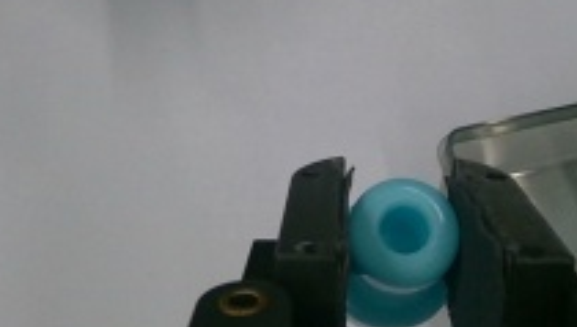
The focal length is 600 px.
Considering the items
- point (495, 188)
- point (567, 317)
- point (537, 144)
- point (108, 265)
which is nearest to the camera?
point (567, 317)

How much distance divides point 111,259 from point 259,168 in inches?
2.62

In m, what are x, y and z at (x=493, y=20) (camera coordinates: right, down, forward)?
(0.090, -0.063, 0.256)

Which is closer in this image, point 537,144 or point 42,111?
point 537,144

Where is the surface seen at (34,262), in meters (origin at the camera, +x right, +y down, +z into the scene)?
(-0.098, 0.038, 0.239)

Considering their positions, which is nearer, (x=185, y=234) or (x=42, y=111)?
(x=185, y=234)

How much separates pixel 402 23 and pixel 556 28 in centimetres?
6.6

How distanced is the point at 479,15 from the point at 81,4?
0.186 meters

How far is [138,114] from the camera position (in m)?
0.261

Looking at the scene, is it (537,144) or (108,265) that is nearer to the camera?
(537,144)

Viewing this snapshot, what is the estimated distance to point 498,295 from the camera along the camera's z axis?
0.074 meters

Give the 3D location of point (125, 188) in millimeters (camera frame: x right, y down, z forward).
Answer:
(-65, 10, 247)

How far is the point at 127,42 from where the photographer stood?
0.913ft

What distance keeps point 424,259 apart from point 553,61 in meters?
0.187

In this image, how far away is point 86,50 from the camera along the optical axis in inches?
11.02

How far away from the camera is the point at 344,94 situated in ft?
0.822

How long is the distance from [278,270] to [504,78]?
19.6cm

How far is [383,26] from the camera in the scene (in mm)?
263

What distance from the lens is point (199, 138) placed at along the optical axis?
0.825ft

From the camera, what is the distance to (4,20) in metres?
0.295

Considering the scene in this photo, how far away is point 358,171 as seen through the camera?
0.772 feet

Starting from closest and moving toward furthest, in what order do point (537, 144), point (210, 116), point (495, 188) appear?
point (495, 188), point (537, 144), point (210, 116)
